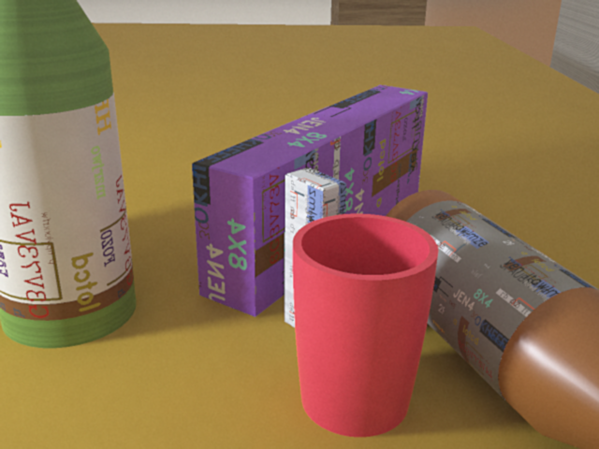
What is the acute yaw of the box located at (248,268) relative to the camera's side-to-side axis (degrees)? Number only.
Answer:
57
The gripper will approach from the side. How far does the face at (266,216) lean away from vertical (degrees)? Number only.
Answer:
0
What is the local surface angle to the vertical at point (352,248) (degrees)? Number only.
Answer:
2
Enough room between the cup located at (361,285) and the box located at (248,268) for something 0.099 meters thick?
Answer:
no
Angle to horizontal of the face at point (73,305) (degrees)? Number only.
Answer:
90
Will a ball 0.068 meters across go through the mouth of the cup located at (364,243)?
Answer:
no
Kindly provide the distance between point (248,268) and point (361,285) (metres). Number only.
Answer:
0.106
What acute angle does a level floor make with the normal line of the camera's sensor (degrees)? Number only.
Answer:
25
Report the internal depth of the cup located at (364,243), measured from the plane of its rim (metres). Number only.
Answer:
0.065
